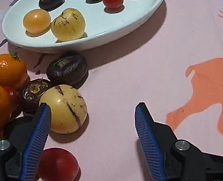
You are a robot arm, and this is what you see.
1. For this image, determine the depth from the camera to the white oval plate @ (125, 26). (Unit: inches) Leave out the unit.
7.7
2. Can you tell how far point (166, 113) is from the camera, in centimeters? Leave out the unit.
16.0
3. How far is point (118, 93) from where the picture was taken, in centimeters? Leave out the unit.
18.5
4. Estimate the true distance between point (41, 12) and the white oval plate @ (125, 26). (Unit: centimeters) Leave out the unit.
13.9
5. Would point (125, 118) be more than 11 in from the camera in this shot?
No
